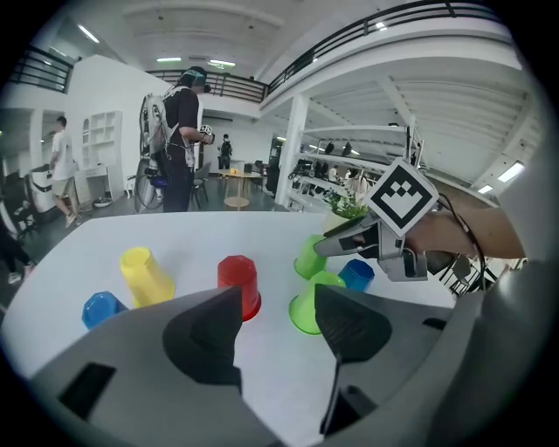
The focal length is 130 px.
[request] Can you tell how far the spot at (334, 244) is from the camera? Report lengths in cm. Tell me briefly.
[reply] From the lens, the spot at (334, 244) is about 19.0 centimetres away.
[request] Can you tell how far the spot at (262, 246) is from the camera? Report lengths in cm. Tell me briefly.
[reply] The camera sees the spot at (262, 246) at a depth of 32.8 centimetres.
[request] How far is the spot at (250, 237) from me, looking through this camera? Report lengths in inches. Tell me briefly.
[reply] Along the camera's viewing axis, the spot at (250, 237) is 14.0 inches out.
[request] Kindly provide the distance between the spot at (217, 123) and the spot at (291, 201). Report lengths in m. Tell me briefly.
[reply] A string stretched from the spot at (217, 123) to the spot at (291, 201) would measure 4.113 metres.
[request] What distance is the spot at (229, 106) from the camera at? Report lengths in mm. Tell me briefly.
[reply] The spot at (229, 106) is at a depth of 3378 millimetres.
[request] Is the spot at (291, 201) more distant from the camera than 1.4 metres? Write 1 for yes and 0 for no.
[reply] 1
